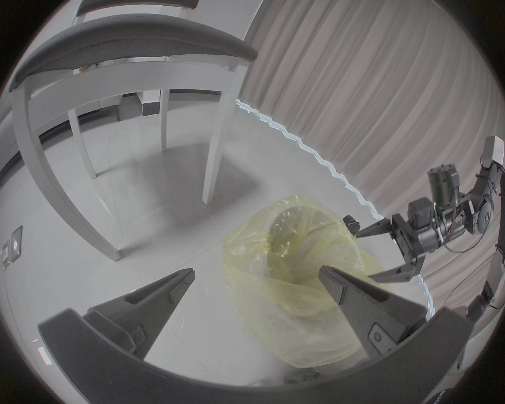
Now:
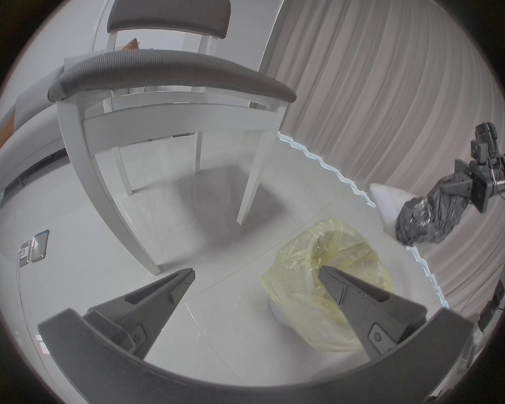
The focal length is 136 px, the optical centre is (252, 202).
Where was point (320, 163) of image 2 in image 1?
[299, 144]
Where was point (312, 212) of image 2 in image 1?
[287, 192]
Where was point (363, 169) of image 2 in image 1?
[343, 152]
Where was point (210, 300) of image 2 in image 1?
hidden
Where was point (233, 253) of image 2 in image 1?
[198, 235]
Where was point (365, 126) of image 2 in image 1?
[347, 109]
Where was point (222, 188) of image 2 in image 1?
[190, 166]
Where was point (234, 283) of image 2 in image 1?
[198, 267]
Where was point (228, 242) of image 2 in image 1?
[192, 223]
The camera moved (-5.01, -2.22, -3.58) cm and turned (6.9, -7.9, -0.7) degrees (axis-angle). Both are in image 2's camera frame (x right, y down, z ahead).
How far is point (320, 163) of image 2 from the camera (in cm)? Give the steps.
Same point in image 1: (299, 144)
Lens distortion: too large to triangulate
Depth ≈ 132.0 cm
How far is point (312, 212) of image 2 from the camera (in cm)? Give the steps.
Same point in image 1: (287, 192)
Lens distortion: small
With the camera's turn undone = (287, 192) rotated by (-6.9, 7.9, 0.7) degrees = (308, 209)
Shift in x = 308 - 312 = -4 px, too small to triangulate
Depth ≈ 68.5 cm
